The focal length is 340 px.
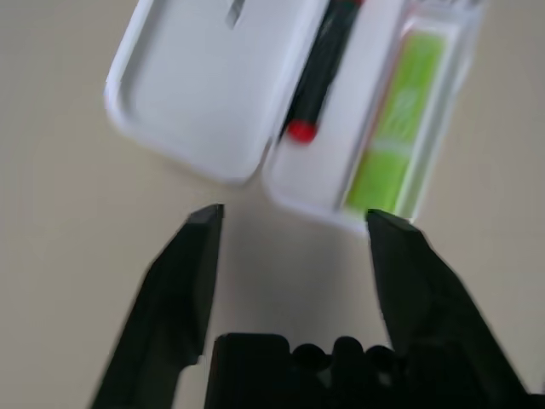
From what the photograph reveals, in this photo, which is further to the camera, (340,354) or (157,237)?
(157,237)

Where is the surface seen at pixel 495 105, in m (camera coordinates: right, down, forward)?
(0.125, -0.057, 0.187)

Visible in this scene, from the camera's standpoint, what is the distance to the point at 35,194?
0.23 meters

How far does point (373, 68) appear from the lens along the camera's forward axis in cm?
19.9

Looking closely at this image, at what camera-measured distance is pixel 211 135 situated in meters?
0.17

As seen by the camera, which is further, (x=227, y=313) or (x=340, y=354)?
(x=227, y=313)

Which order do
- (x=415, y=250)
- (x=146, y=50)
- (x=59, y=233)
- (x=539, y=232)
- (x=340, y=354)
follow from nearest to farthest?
1. (x=340, y=354)
2. (x=415, y=250)
3. (x=146, y=50)
4. (x=539, y=232)
5. (x=59, y=233)

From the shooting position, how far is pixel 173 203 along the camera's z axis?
0.681 feet

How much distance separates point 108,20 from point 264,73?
0.14 m

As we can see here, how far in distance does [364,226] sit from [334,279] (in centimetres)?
3.4

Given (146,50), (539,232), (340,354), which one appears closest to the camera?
(340,354)

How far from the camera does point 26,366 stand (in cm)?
20.6

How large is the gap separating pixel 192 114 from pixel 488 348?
5.59 inches

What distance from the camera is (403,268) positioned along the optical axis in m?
0.09

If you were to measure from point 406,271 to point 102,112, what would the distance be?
0.720ft

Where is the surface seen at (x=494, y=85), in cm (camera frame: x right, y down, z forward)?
(12.6, -6.9, 18.9)

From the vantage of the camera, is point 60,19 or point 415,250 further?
point 60,19

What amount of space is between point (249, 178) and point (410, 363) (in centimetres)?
14.3

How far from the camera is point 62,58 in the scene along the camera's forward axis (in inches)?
9.40

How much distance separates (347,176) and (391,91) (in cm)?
5.3

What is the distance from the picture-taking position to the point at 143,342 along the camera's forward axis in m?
0.07

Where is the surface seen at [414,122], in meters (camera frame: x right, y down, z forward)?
(0.077, -0.046, 0.181)

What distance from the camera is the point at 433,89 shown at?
19.1cm
